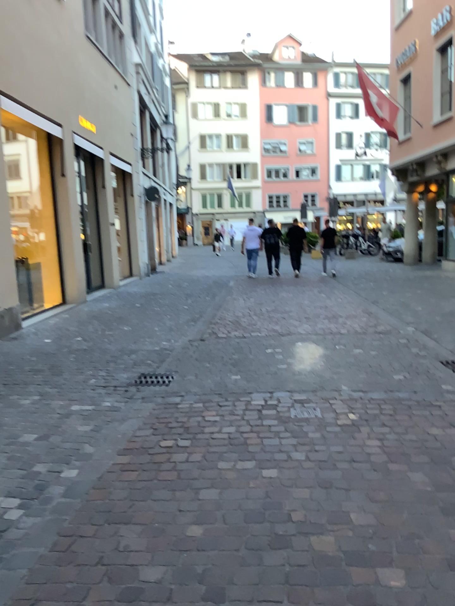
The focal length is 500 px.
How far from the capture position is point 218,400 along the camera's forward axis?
4148 millimetres

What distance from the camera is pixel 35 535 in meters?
2.31

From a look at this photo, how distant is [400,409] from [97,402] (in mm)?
2431

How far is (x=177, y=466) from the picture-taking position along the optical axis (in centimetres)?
292

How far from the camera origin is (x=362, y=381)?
174 inches

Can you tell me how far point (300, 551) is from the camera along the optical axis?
206 centimetres

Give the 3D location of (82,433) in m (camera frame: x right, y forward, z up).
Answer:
(-1.02, 3.55, -0.97)

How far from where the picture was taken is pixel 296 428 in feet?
11.1

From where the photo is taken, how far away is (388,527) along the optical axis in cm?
220

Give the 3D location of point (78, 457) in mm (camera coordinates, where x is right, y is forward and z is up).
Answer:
(-931, 3150, -1009)

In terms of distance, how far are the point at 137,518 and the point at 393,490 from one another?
1.27 meters

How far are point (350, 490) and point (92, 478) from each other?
4.69 feet

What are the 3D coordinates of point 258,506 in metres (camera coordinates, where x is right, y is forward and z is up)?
(0.15, 2.43, -1.02)

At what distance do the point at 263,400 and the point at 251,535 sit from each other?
6.17 ft

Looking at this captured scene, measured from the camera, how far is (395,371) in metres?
4.64

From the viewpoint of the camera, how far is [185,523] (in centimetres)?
233
